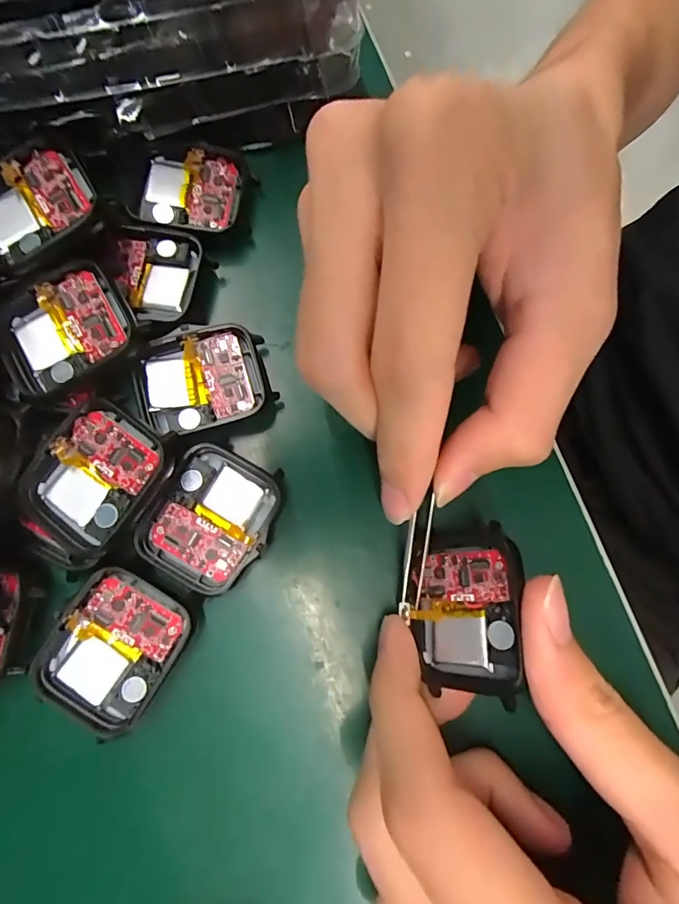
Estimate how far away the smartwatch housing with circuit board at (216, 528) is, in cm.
14.2
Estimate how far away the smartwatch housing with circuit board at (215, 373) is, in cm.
15.2
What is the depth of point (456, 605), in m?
0.127
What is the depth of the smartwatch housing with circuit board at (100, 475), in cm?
13.9
